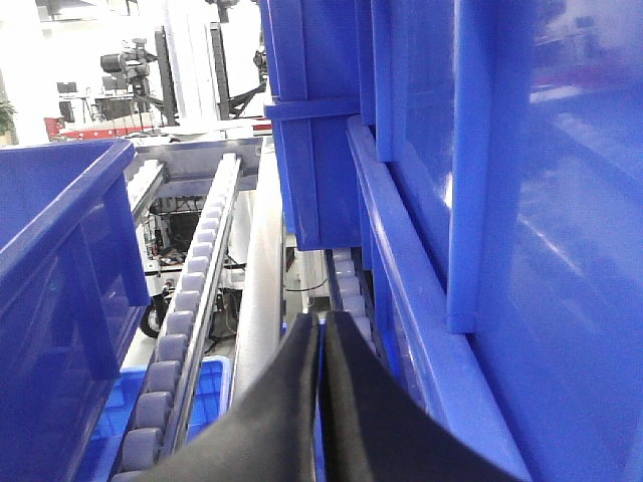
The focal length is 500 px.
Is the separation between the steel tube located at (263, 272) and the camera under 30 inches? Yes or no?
yes

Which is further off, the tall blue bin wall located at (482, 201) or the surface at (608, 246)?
It would be the tall blue bin wall located at (482, 201).

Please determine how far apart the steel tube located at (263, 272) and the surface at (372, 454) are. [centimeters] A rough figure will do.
Around 45 centimeters, point to point.

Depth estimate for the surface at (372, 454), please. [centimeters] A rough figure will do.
Depth: 6 centimeters.

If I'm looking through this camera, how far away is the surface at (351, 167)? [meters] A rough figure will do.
It's roughly 0.52 meters from the lens.

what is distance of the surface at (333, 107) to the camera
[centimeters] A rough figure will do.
Depth: 48 centimeters.

